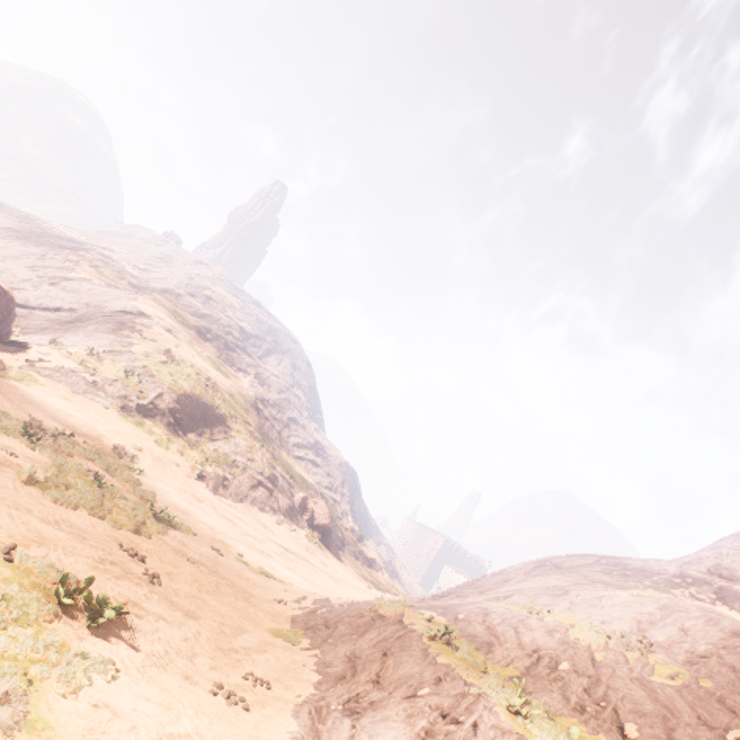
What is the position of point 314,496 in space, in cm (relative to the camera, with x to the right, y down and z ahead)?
(-576, 1313, 5166)

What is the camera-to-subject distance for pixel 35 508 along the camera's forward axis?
11.2m

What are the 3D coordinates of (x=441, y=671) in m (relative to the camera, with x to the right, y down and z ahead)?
(1.51, 6.44, 10.59)

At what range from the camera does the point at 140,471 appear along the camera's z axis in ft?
74.9

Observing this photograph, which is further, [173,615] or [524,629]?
[524,629]

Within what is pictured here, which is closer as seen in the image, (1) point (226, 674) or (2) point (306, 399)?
(1) point (226, 674)

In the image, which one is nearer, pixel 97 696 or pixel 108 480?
pixel 97 696

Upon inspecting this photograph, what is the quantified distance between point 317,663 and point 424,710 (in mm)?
3495

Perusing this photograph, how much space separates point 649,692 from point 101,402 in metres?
28.3

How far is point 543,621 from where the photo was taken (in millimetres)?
15216

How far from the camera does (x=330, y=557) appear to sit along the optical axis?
42.3 meters

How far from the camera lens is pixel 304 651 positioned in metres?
12.3

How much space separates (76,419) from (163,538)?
11.3 metres

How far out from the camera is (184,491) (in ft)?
84.3

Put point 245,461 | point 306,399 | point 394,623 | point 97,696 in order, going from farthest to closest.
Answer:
point 306,399 → point 245,461 → point 394,623 → point 97,696

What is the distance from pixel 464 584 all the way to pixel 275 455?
21114 millimetres

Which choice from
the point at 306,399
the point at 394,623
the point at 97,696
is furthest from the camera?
the point at 306,399

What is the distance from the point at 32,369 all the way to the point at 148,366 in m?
9.22

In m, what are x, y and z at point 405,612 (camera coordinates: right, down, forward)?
(1.04, 7.22, 14.80)

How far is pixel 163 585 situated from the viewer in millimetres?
11908

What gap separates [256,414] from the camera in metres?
55.4

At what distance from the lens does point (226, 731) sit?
7656mm

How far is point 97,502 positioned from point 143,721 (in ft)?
28.8
